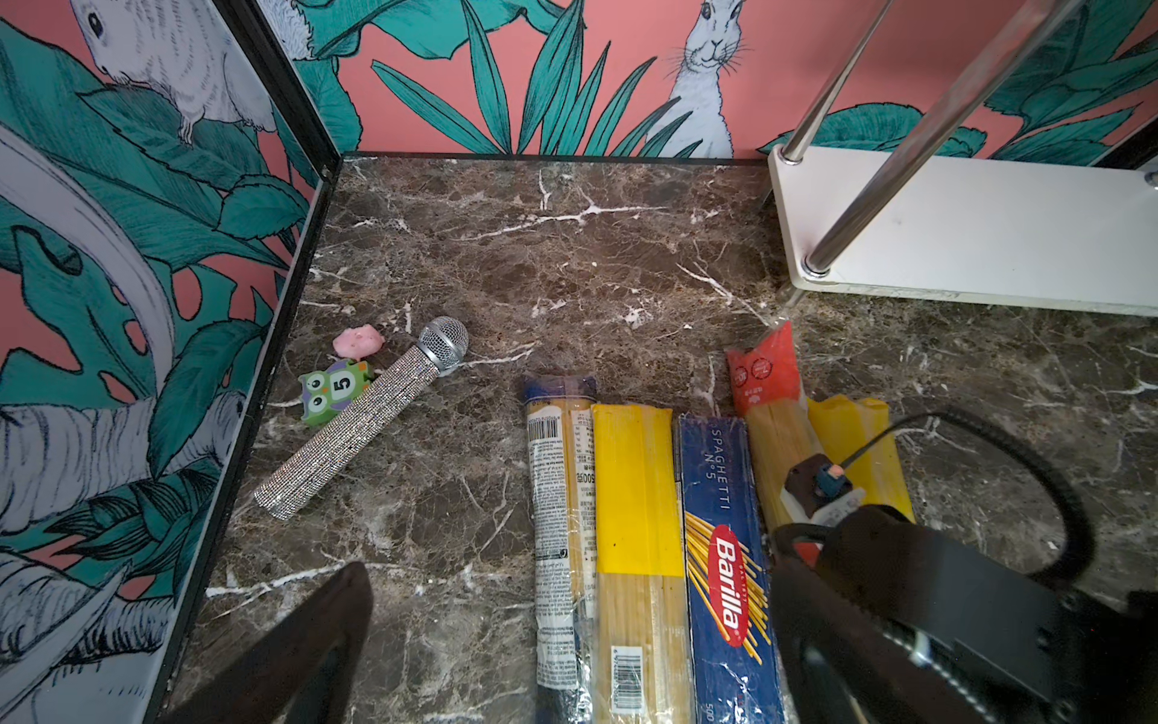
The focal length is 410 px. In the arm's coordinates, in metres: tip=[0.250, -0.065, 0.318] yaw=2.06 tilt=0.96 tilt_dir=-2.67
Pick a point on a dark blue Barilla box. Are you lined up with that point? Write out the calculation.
Dark blue Barilla box: at (727, 565)
Where the gripper would land if it went straight down: (551, 582)
Gap right in the image: about 0.147 m
Gap up in the image: about 0.011 m
Image right, in the arm's axes = (cos(yaw), sin(yaw)) = (cos(2.06), sin(2.06)) = (-0.470, 0.883)
Image up, in the arm's axes = (-sin(yaw), cos(yaw)) = (-0.883, -0.470)
Move = gap right * image right + gap up * image up = 0.147 * (-0.470, 0.883) + 0.011 * (-0.883, -0.470) = (-0.079, 0.125) m
Goal = tip + move = (0.250, -0.065) + (-0.079, 0.125) = (0.171, 0.060) m
Distance to move = sqrt((-0.079)^2 + 0.125^2) = 0.148 m
Lined up (within 0.02 m)? 0.148 >= 0.02, so no
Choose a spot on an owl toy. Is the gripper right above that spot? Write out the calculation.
Owl toy: at (331, 392)
Where the gripper would land if it went straight down: (551, 582)
Gap right in the image: about -0.227 m
Gap up in the image: about 0.161 m
Image right, in the arm's axes = (cos(yaw), sin(yaw)) = (cos(2.06), sin(2.06)) = (-0.470, 0.883)
Image up, in the arm's axes = (-sin(yaw), cos(yaw)) = (-0.883, -0.470)
Move = gap right * image right + gap up * image up = -0.227 * (-0.470, 0.883) + 0.161 * (-0.883, -0.470) = (-0.035, -0.276) m
Goal = tip + move = (0.250, -0.065) + (-0.035, -0.276) = (0.215, -0.341) m
Distance to move = sqrt((-0.035)^2 + (-0.276)^2) = 0.278 m
Lined up (within 0.02 m)? 0.278 >= 0.02, so no
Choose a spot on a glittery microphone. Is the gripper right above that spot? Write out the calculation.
Glittery microphone: at (370, 412)
Where the gripper would land if it went straight down: (551, 582)
Gap right in the image: about -0.173 m
Gap up in the image: about 0.134 m
Image right, in the arm's axes = (cos(yaw), sin(yaw)) = (cos(2.06), sin(2.06)) = (-0.470, 0.883)
Image up, in the arm's axes = (-sin(yaw), cos(yaw)) = (-0.883, -0.470)
Move = gap right * image right + gap up * image up = -0.173 * (-0.470, 0.883) + 0.134 * (-0.883, -0.470) = (-0.037, -0.216) m
Goal = tip + move = (0.250, -0.065) + (-0.037, -0.216) = (0.213, -0.281) m
Distance to move = sqrt((-0.037)^2 + (-0.216)^2) = 0.219 m
Lined up (within 0.02 m)? 0.219 >= 0.02, so no
